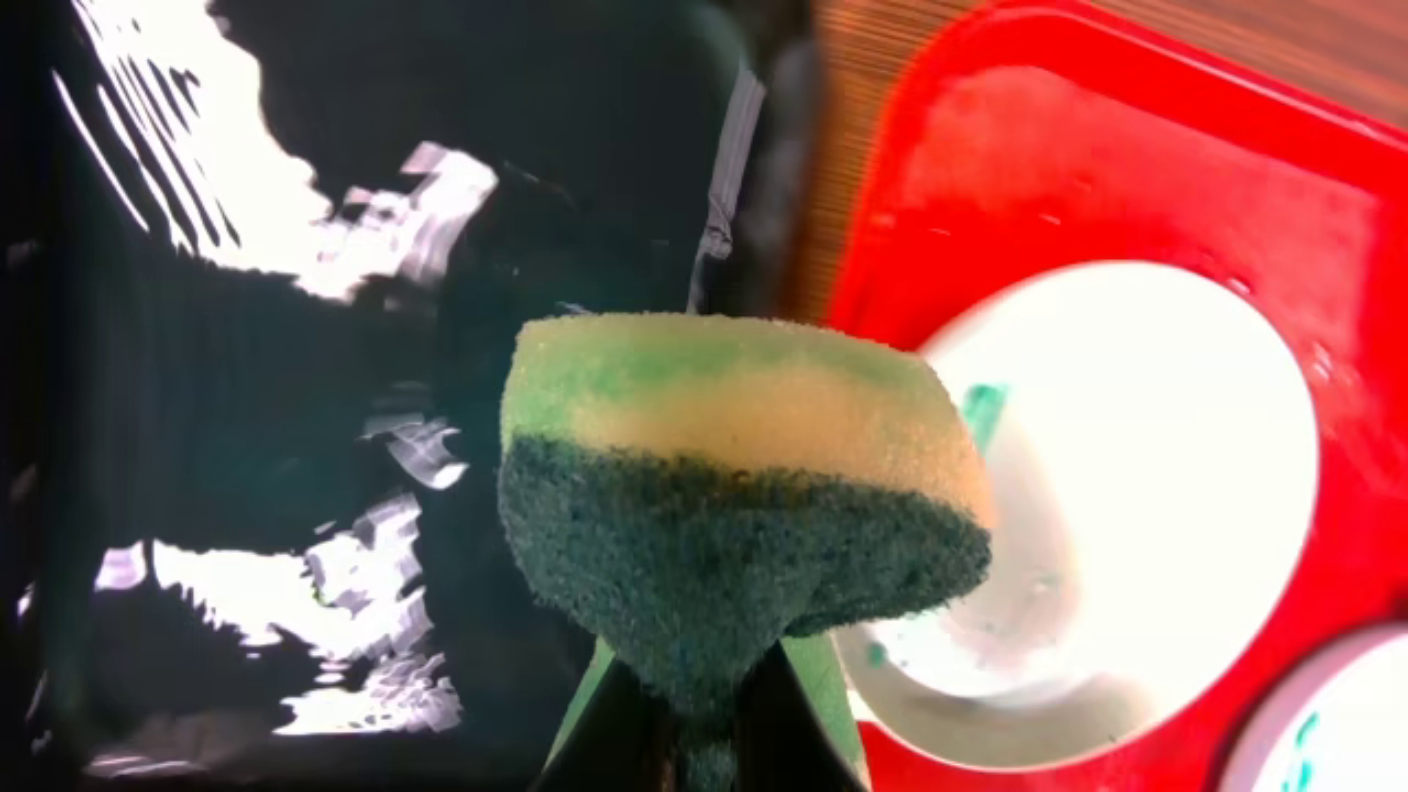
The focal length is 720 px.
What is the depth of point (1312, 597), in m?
0.296
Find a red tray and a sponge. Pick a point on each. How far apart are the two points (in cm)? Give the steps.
Red tray: at (1087, 144), depth: about 22.5 cm
Sponge: at (744, 502), depth: about 7.0 cm
Gap in the image plane: about 14.8 cm
Depth gap = 22.5 - 7.0 = 15.5 cm
Total distance = sqrt(gap in the image plane^2 + depth gap^2) = sqrt(14.8^2 + 15.5^2) = 21.4 cm
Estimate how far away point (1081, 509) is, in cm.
25.7
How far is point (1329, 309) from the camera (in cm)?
25.9
